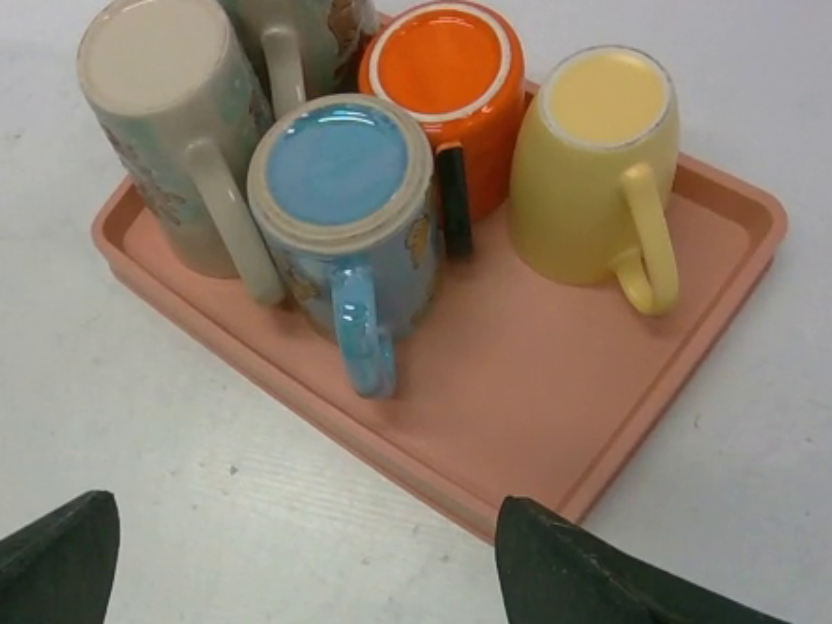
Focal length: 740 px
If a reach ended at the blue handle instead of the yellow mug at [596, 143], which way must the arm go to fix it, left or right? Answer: right
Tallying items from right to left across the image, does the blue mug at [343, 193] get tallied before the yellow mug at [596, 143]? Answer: no
